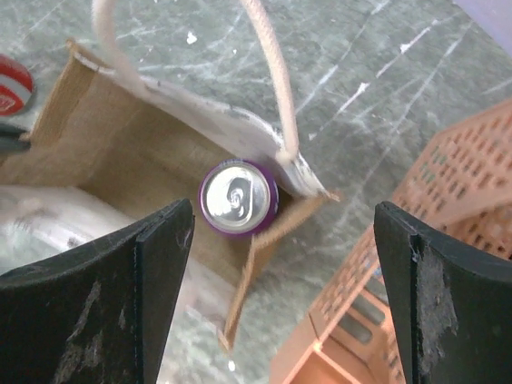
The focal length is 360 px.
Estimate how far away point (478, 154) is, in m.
0.269
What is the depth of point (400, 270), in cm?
11.1
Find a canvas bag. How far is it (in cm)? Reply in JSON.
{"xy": [132, 139], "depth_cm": 38.9}
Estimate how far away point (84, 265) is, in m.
0.079
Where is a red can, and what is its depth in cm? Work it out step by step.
Position in the image: (16, 83)
Edges: (16, 62), (16, 113)
Size in pixels = 113 - 62 = 51 px
Actual size: about 5.3 cm
Depth = focal length * actual size / size in pixels = 360 * 5.3 / 51 = 37.4 cm
